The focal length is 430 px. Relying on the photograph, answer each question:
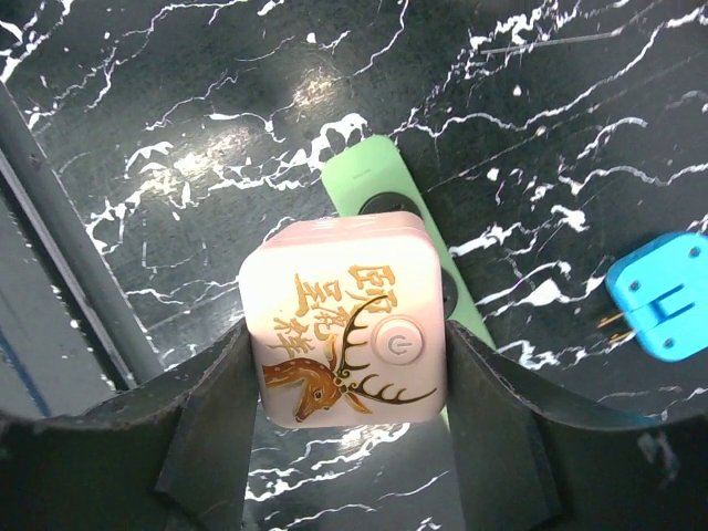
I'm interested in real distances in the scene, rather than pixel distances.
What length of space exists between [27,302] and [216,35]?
0.751 feet

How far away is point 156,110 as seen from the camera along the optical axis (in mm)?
277

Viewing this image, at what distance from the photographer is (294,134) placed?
0.269 metres

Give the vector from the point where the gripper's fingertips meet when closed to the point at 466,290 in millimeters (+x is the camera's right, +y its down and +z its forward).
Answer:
(63, -8, 98)

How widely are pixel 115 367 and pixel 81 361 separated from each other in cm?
2.4

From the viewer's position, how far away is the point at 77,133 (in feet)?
0.936

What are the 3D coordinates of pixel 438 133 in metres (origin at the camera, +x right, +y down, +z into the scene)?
(0.048, -0.082, 0.259)

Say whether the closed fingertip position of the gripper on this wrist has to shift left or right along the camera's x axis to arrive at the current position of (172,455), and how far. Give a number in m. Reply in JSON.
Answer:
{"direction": "left", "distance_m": 0.030}

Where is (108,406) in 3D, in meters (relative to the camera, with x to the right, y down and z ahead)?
(-0.044, 0.024, 0.076)

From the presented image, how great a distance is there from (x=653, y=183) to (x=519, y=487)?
240 millimetres

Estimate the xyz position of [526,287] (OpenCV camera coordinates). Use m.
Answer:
(0.104, 0.010, 0.267)

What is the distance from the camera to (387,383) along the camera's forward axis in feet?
0.402

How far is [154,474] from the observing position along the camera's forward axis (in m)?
0.066

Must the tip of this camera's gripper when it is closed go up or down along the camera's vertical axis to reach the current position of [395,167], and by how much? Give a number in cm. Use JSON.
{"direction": "up", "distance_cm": 7.5}

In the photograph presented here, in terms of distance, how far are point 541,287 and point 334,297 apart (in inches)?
7.49

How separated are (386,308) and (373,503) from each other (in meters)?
0.241

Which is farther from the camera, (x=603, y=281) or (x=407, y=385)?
(x=603, y=281)

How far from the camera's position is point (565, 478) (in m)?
0.061

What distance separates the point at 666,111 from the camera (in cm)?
24.3

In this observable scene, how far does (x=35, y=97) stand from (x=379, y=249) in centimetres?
29.9

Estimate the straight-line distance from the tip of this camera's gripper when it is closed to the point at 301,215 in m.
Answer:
0.142

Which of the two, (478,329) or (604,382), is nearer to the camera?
(478,329)

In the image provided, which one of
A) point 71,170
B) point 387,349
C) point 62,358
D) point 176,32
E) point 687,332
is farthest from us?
point 62,358

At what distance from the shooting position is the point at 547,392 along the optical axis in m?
0.085

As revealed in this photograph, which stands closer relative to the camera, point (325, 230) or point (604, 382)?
point (325, 230)

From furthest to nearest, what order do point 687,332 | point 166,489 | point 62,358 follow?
point 62,358, point 687,332, point 166,489

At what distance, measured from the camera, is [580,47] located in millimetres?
243
